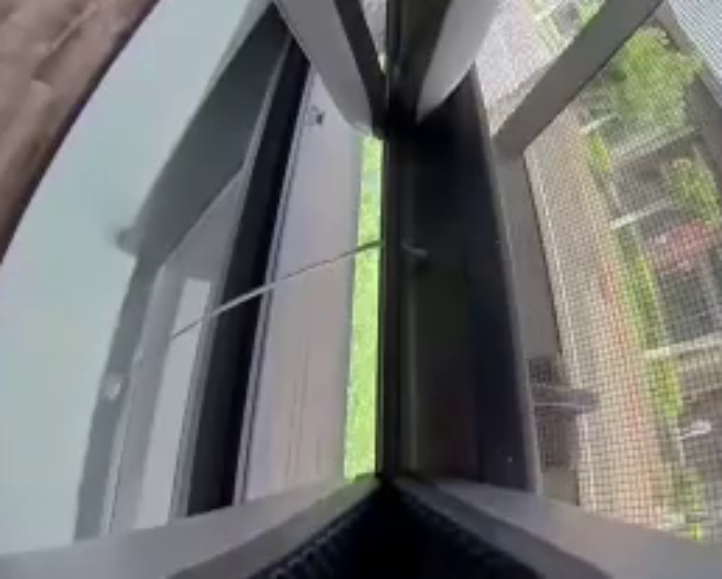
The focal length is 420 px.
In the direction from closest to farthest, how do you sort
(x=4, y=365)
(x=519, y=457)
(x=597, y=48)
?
(x=519, y=457)
(x=597, y=48)
(x=4, y=365)

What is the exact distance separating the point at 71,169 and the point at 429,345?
4.172 feet

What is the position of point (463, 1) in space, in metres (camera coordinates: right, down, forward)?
(0.032, -0.092, 0.116)

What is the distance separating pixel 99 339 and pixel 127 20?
3.982 ft

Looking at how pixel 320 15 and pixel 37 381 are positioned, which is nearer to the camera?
pixel 320 15

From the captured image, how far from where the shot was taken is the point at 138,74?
1224mm

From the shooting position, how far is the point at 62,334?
2.999 feet

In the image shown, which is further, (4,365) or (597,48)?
(4,365)

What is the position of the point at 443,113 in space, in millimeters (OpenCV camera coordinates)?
(30, -65, 147)

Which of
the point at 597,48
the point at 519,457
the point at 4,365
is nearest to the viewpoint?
the point at 519,457

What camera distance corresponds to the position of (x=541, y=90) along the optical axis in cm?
51.3

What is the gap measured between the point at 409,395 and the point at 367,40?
116mm

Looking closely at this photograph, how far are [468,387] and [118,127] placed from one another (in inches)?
54.33

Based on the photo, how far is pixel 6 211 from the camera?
0.94 metres

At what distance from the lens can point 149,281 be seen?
107.3 cm

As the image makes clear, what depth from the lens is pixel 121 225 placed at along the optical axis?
1.06 m

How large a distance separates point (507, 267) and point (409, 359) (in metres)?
0.04

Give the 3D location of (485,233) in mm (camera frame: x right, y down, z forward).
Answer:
(37, -16, 120)

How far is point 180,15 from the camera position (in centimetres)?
139.8

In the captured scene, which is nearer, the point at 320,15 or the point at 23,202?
the point at 320,15

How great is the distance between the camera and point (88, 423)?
35.22 inches

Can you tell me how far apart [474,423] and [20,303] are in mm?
1145

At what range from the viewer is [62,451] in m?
0.85
